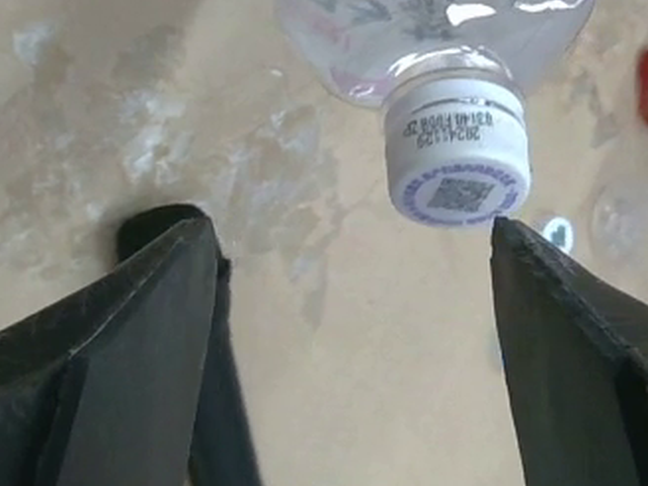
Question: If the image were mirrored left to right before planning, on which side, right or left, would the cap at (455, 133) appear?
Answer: left

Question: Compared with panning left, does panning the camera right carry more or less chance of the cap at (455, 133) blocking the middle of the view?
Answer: more

